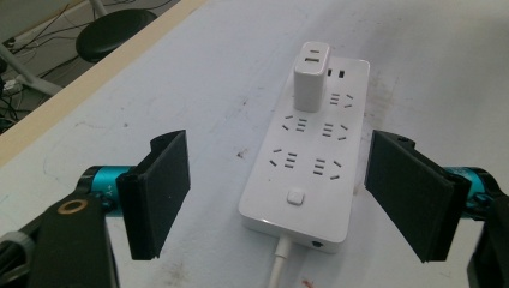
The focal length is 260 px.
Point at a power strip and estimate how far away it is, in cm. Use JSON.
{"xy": [295, 201], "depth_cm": 20.7}
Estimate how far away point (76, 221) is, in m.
0.06
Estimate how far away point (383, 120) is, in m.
0.28
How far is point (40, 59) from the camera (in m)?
1.71
